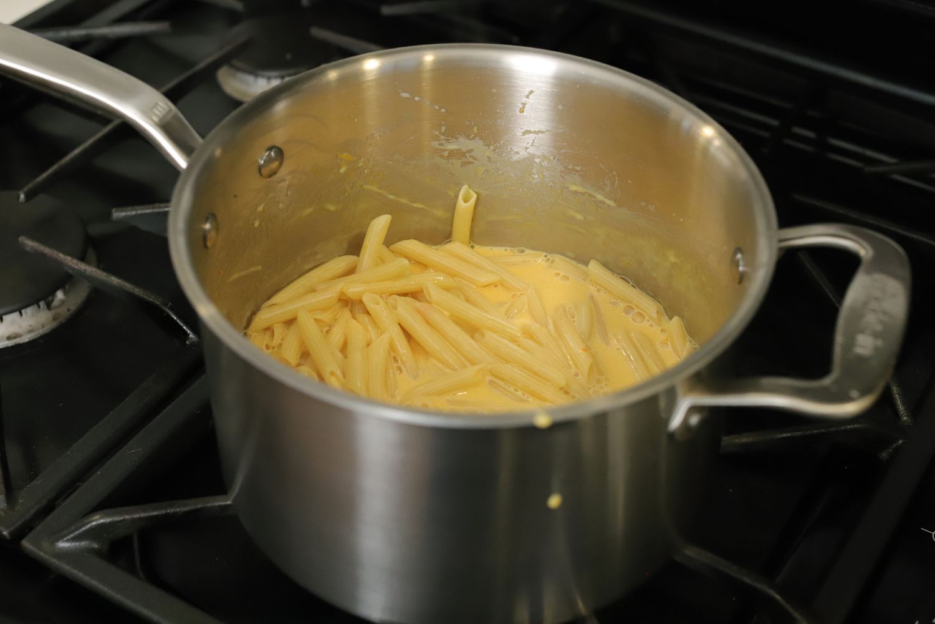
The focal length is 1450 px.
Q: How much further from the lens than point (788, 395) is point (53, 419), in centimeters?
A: 13.6
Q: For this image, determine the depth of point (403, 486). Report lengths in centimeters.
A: 49.6
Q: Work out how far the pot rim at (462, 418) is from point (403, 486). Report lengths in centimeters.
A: 4.1
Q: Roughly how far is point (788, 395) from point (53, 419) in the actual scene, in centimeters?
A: 31.8
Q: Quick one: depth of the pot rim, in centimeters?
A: 47.1
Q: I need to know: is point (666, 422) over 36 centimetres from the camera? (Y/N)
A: Y
